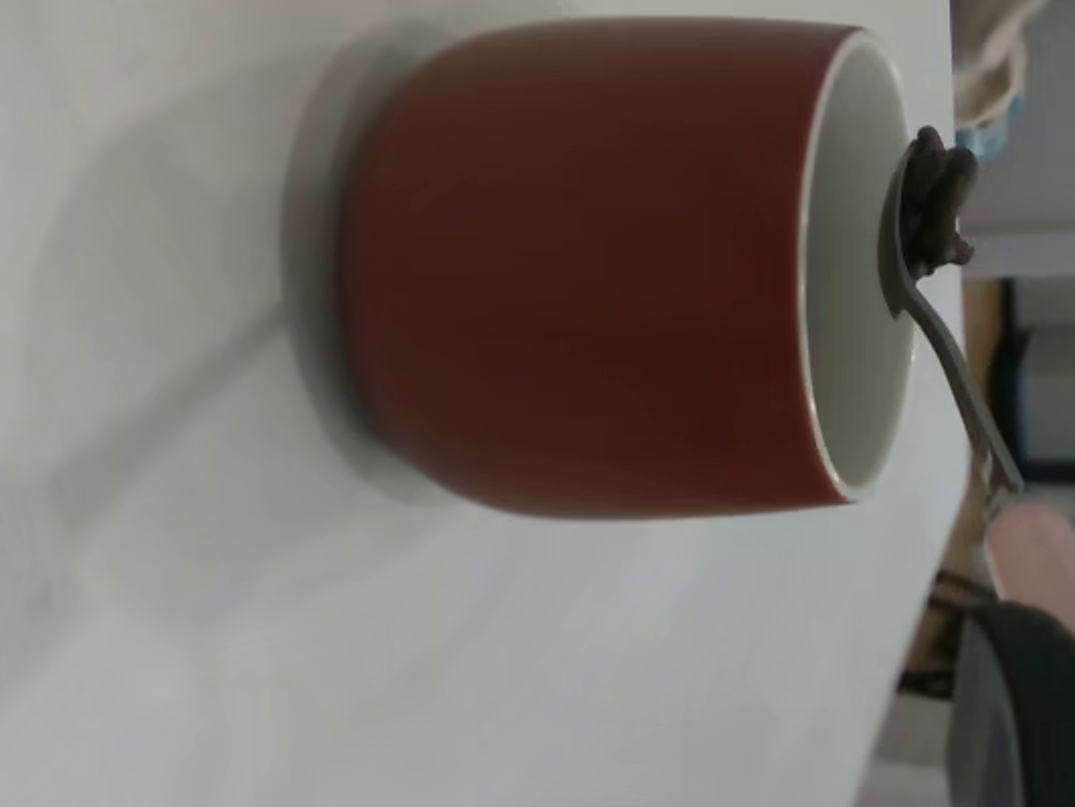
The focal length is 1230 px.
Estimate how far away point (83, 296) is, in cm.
17.9
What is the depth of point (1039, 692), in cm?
10.5
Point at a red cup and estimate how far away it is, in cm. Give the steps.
Position in the image: (615, 308)
Edge pixels: (620, 21), (630, 517)
Size in the image = sqrt((630 - 620)^2 + (517 - 21)^2) = 496 px
Real size: about 8.8 cm
Distance = focal length * real size / size in the image = 1230 * 8.8 / 496 = 21.8 cm
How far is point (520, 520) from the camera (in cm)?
29.4
